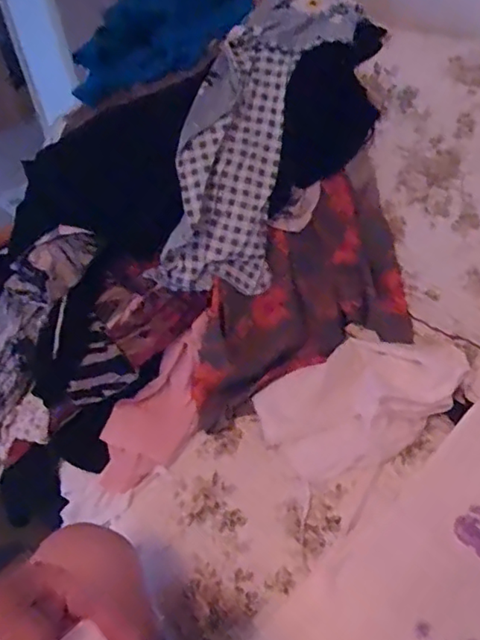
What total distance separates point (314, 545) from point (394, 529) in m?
0.10

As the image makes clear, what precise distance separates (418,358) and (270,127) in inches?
16.09

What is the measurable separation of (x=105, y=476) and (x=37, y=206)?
0.40 metres

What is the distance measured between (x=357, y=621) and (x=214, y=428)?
307 mm

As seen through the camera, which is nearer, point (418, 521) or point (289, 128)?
point (418, 521)

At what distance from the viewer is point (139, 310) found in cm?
81.2

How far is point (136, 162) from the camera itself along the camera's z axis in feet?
2.72

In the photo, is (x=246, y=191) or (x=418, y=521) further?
(x=246, y=191)

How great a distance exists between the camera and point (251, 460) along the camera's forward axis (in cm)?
79.7

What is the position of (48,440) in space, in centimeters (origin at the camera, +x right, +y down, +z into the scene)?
(-27.9, 17.5, 83.7)

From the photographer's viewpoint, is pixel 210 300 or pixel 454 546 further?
pixel 210 300

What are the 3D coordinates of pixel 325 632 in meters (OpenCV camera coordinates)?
(0.094, 0.345, 0.639)

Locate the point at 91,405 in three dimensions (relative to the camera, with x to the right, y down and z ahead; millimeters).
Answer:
(-210, 121, 810)

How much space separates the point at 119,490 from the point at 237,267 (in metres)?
0.35

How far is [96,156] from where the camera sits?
0.81 m

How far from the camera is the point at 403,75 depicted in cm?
79.9

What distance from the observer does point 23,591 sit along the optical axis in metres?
0.41

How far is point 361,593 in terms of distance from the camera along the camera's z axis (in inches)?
26.25

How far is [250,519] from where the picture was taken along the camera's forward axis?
741 millimetres

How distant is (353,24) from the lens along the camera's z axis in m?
0.84

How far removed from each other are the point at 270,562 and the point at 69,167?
595 mm
